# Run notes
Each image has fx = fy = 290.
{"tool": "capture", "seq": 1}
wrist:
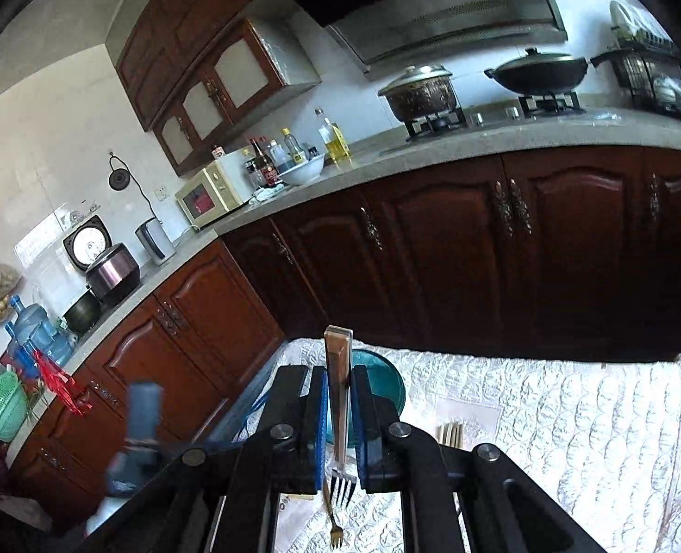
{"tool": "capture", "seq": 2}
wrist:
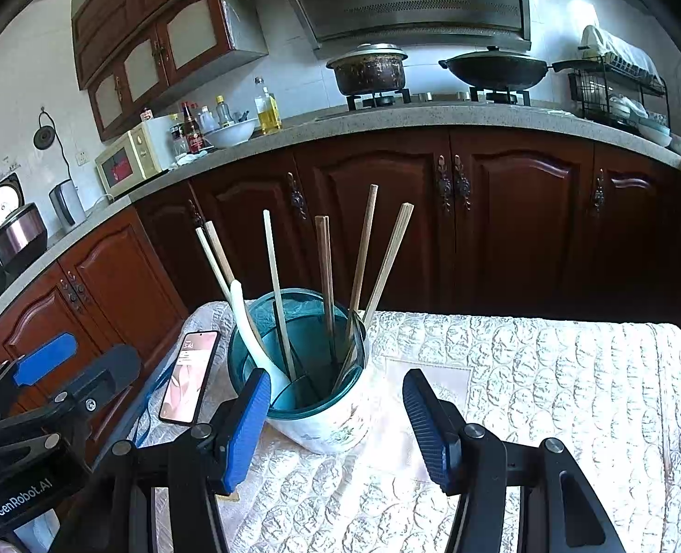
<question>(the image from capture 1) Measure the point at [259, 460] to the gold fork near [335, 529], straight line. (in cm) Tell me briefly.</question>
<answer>Roughly 35 cm in a straight line.</answer>
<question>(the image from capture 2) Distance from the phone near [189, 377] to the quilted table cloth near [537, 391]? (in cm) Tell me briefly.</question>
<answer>47 cm</answer>
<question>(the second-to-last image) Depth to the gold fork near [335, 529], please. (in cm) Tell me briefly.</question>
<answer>27 cm from the camera.</answer>
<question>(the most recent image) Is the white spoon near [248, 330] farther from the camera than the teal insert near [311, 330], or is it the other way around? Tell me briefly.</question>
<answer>Farther: the teal insert</answer>
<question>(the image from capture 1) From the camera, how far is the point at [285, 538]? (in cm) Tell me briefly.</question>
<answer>I'd say 27 cm.</answer>
